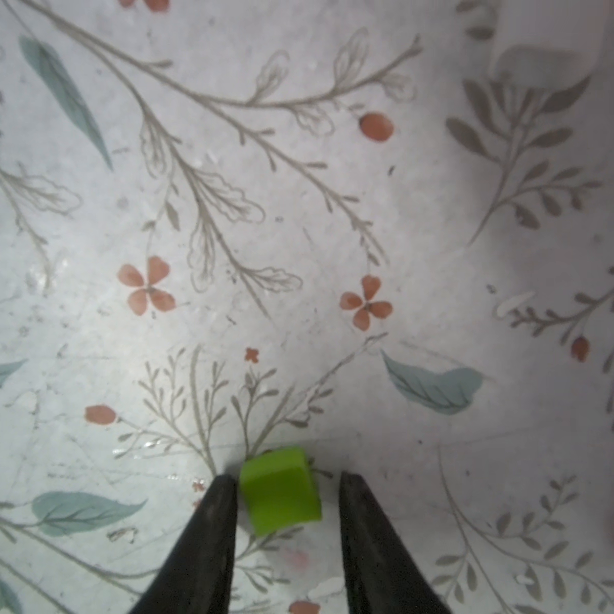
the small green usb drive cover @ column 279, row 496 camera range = 8.9 cm
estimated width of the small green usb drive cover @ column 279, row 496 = 1.9 cm
